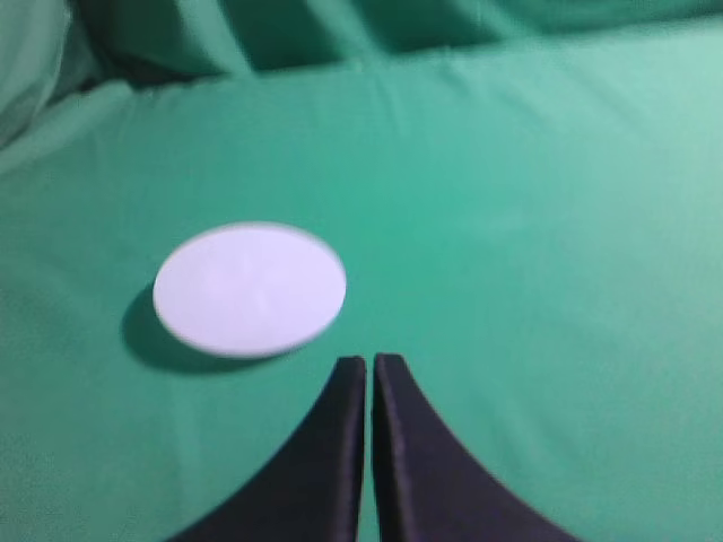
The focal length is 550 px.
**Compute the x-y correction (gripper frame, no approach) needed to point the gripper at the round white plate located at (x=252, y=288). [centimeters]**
7.1 cm to the left; 7.2 cm down

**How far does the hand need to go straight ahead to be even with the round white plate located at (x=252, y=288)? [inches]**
Approximately 8.3 in

